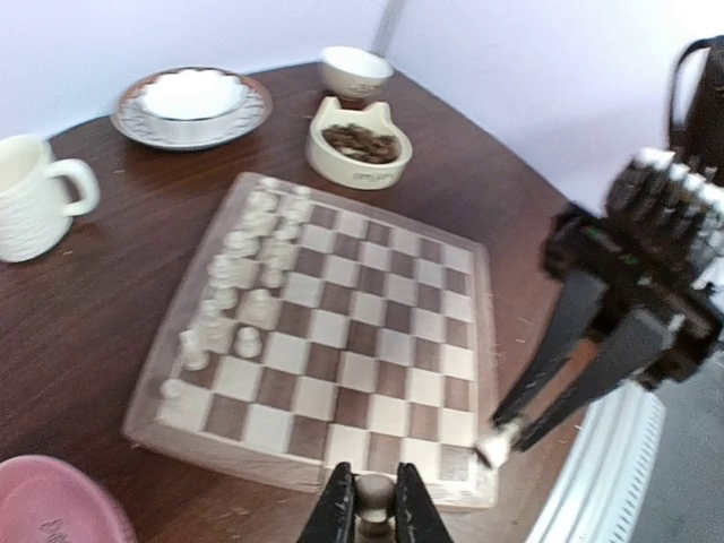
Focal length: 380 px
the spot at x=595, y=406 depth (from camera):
37.7 cm
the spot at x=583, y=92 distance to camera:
56.8 cm
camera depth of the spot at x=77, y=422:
21.7 cm
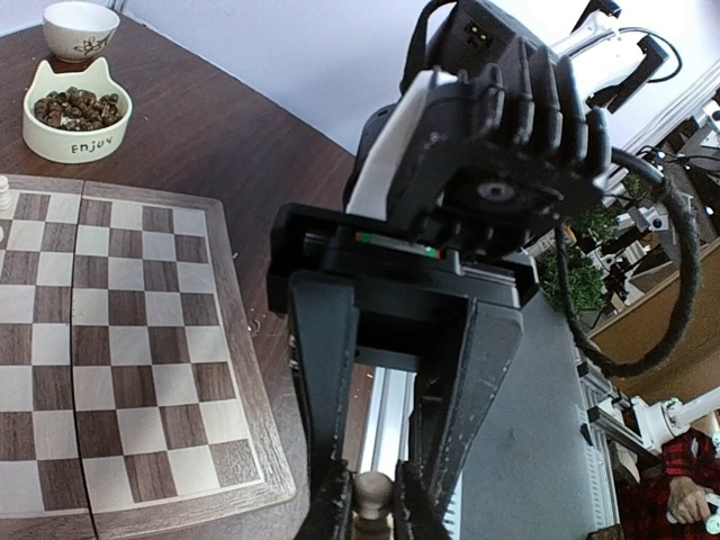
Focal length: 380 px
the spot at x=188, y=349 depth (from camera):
25.5 cm
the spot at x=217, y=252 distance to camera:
32.3 cm
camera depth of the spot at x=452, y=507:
33.2 cm
